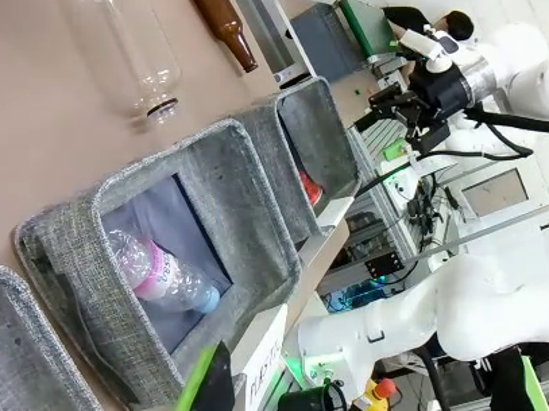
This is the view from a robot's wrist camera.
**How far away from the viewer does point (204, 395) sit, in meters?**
around 0.124 m

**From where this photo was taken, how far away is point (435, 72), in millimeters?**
around 688 mm

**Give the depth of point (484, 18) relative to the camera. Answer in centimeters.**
around 274.3 cm

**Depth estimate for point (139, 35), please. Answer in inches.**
around 26.1 in

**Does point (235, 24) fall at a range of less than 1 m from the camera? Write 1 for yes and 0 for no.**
1

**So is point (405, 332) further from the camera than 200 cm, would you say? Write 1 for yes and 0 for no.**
0

